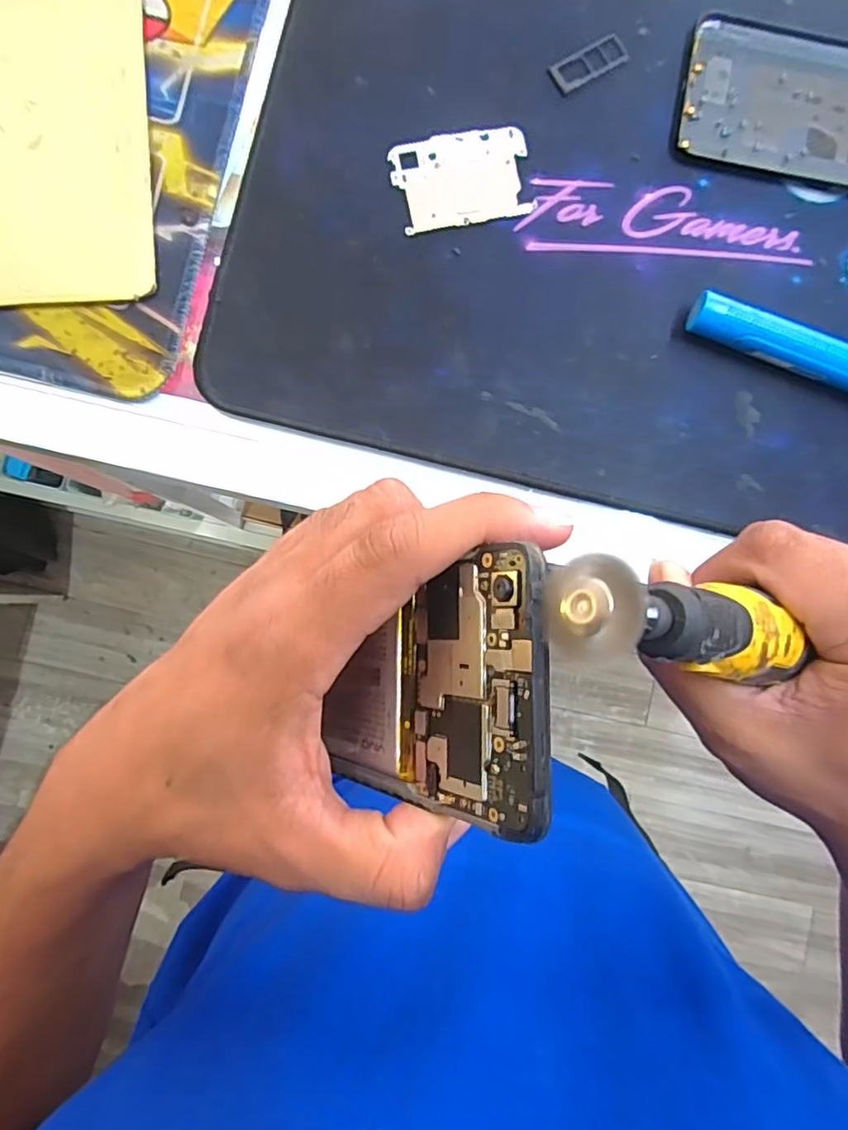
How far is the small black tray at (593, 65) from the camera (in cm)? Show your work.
Edges: (553, 84), (624, 45)
Actual span ≈ 4.0 cm
Span in pixels = sqrt((624 - 553)^2 + (84 - 45)^2) = 81 px
Focal length ≈ 600 px
Distance = focal length * actual span / span in pixels = 600 * 4.0 / 81 = 29.6 cm
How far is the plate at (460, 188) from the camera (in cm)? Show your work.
Edges: (389, 179), (527, 155)
Actual span ≈ 6.7 cm
Span in pixels = sqrt((527 - 389)^2 + (179 - 155)^2) = 140 px
Distance = focal length * actual span / span in pixels = 600 * 6.7 / 140 = 28.7 cm
